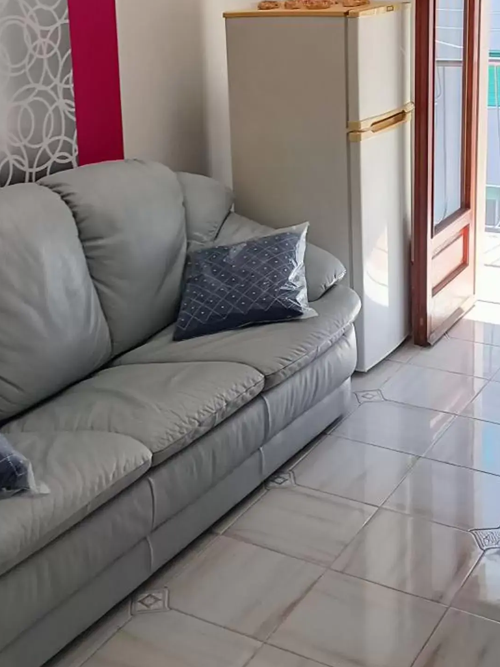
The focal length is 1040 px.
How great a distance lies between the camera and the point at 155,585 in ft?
9.53

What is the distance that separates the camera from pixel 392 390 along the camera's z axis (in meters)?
4.02

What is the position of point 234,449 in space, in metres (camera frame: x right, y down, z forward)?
(-0.04, 0.33, 3.08)

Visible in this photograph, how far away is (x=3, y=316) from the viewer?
2.99 meters

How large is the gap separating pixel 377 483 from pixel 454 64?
6.29 ft

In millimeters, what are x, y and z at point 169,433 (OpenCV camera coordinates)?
(-214, 260, 2813)

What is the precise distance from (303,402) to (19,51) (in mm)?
1484

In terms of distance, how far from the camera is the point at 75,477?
2532 millimetres

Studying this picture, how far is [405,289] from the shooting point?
14.2 feet

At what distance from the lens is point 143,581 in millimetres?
2847

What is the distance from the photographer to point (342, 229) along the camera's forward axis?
3.88 meters

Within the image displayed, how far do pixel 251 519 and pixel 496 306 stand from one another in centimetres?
212

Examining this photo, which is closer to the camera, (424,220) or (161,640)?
(161,640)

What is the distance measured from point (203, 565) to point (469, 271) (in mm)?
2295

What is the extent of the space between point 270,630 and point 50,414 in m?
0.85

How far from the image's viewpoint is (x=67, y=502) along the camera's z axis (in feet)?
8.08

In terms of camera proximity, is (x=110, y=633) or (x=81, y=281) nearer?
(x=110, y=633)

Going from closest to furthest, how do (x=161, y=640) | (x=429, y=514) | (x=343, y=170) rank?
(x=161, y=640)
(x=429, y=514)
(x=343, y=170)

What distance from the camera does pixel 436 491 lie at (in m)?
3.31

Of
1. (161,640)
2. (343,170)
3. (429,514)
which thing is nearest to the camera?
(161,640)

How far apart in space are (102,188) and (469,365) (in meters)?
1.69

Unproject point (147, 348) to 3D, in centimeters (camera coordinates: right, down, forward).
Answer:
(-34, 4, 347)

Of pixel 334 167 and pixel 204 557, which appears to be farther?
pixel 334 167
